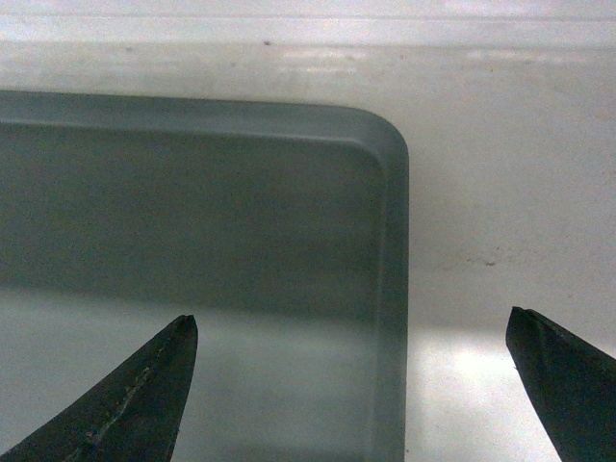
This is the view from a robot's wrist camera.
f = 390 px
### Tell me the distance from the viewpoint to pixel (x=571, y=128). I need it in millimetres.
219mm

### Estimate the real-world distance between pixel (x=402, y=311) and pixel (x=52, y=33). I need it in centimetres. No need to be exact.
34cm

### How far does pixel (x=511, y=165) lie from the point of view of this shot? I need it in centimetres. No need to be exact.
20cm

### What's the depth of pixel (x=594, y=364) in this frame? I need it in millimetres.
77mm

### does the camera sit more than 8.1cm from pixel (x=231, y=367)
yep

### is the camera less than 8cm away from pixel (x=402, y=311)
nope

